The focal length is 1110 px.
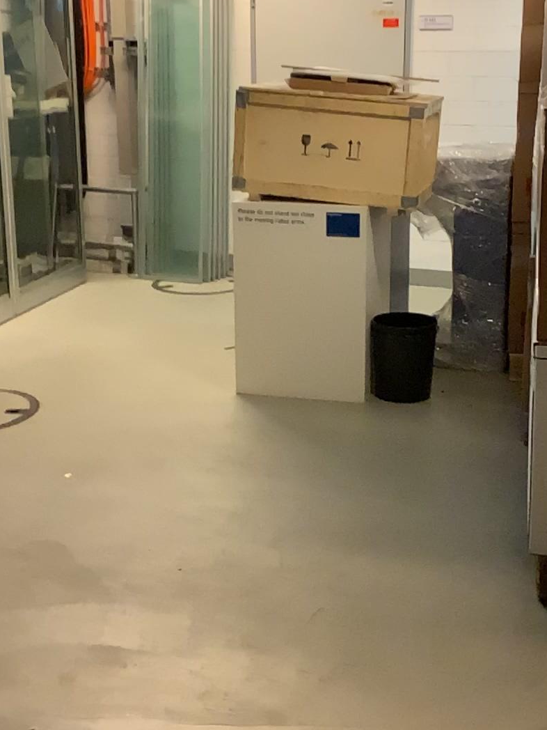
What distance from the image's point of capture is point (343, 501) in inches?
151

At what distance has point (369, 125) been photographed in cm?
469

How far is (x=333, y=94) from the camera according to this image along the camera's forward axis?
15.5 feet

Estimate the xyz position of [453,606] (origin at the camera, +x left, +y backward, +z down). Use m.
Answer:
(-0.51, -3.13, 0.68)

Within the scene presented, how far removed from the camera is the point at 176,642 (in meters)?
2.98

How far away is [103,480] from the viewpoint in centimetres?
405

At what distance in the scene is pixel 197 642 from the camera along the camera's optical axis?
2.98 meters

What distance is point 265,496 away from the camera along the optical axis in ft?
12.8

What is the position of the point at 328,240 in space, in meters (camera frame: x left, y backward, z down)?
(-0.24, -4.79, -0.54)

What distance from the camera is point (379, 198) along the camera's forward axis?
4.73 m

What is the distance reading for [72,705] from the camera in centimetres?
272
